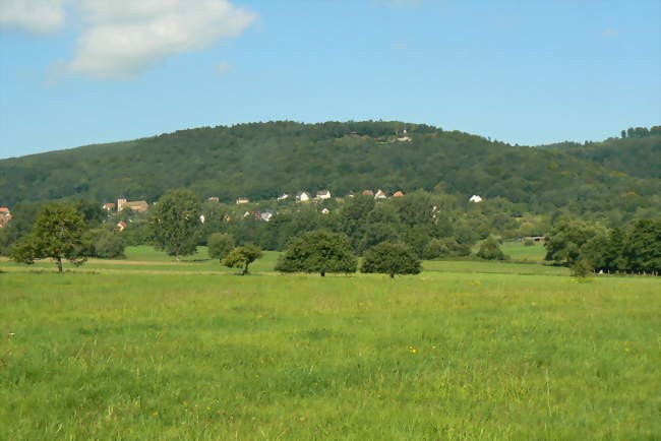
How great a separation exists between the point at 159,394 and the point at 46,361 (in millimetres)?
3118

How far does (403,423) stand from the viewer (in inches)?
353

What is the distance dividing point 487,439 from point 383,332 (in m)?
7.69

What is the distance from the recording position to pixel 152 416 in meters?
9.38

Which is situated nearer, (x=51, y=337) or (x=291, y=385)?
(x=291, y=385)

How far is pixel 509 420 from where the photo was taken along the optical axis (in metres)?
9.26

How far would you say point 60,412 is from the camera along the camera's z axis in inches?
378

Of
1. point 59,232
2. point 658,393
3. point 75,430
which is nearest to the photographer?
point 75,430

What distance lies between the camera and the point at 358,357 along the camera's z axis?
520 inches

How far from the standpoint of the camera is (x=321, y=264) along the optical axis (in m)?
64.4

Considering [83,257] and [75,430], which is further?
[83,257]

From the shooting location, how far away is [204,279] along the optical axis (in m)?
39.3

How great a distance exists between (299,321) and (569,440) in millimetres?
10816

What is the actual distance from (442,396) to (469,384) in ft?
2.64

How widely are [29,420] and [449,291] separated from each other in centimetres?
2233

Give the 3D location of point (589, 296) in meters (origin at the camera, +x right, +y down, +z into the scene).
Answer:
(9.90, 2.90, 26.30)

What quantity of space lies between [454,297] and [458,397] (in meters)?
15.5

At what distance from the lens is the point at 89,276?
40562mm

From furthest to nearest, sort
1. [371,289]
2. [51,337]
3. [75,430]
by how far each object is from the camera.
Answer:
[371,289] > [51,337] > [75,430]

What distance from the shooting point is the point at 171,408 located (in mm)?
9781

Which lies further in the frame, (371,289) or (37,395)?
(371,289)

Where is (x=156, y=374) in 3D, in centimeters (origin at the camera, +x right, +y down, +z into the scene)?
(-295, 260, 1162)

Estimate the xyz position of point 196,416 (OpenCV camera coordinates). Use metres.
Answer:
(-1.82, 2.67, 9.36)
